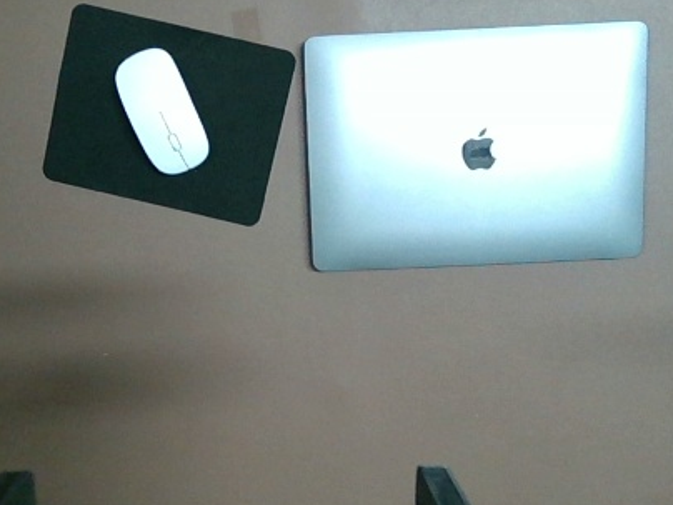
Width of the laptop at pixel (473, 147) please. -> around 20.9 cm
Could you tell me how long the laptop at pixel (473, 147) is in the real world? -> around 30.1 cm
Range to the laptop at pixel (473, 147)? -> around 57.9 cm
